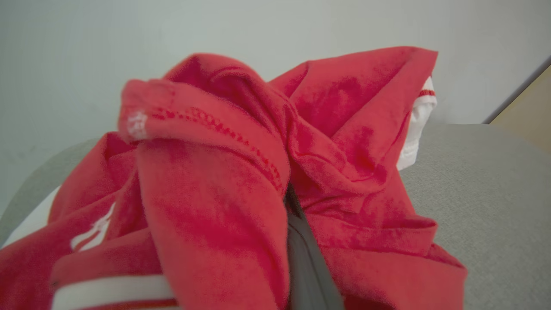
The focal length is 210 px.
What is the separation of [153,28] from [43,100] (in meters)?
0.208

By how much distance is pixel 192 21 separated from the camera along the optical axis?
12.23 inches

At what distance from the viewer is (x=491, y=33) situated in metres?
0.460

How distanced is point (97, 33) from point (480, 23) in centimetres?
74.6

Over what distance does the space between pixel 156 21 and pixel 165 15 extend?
0.054 feet

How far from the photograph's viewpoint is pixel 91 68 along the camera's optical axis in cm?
30.5

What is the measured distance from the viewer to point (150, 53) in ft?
1.048

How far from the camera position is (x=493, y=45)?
0.483m

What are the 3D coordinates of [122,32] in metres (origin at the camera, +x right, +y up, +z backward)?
(-0.219, 0.200, -0.290)

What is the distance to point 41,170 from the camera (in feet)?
0.913

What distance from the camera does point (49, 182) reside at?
0.955ft

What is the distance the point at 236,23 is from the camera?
33.0 centimetres

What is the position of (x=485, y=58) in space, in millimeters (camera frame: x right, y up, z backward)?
(544, 291, -505)

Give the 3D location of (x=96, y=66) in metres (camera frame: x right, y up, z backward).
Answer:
(-0.270, 0.160, -0.305)

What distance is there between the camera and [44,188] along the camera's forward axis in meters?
0.294

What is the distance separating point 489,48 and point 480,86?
112 millimetres

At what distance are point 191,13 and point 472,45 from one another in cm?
62.4
